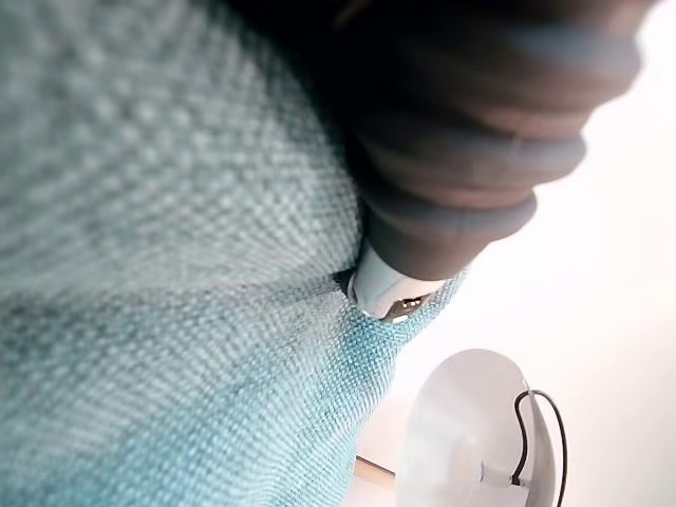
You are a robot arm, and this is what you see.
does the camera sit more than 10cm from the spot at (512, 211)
Nope.
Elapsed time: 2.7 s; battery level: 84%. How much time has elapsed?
2.7 s
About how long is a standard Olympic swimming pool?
50 metres
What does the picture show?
It shows a close-up of teal woven fabric beside a dark ribbed object with a metallic tip, with a pale rounded object and a black cable in a bright background.
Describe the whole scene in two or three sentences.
A woven blue-green fabric fills the left side of the view, with a dark, ribbed object ending in a shiny metallic tip right against it. In the lower right there is a pale, rounded object with a thin black cable looping over it. The background is bright and mostly white.
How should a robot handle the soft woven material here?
Grip it gently and move slowly so the weave doesn't snag or get pulled.
